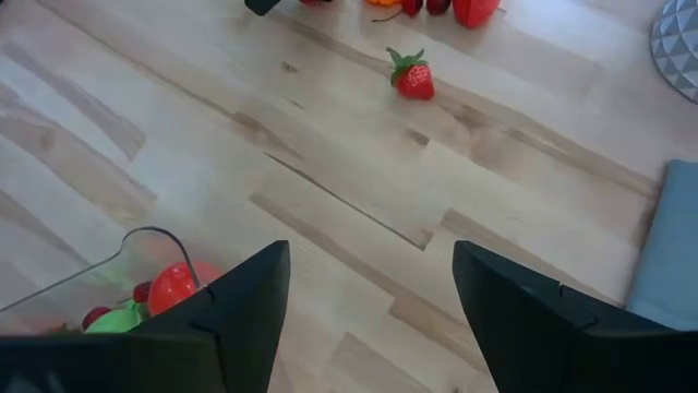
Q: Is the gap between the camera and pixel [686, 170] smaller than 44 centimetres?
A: Yes.
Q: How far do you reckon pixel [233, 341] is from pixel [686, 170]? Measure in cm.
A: 35.1 centimetres.
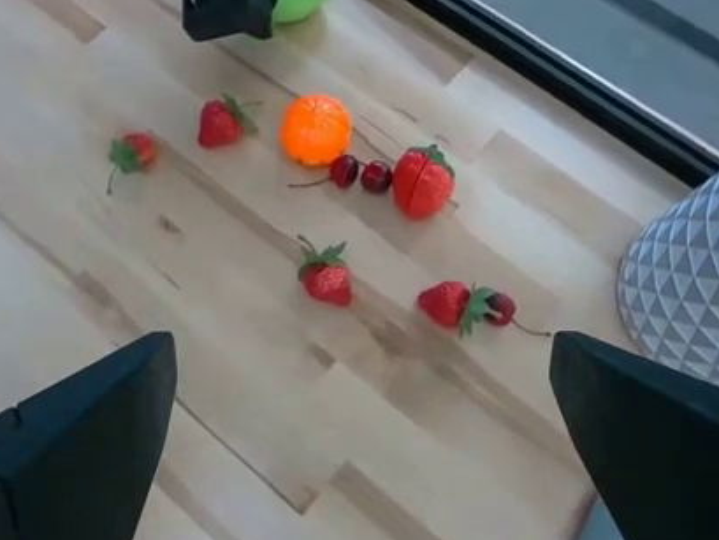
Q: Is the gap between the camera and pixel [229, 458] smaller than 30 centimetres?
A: No.
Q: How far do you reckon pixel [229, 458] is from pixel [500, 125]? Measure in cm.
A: 31.4 centimetres.
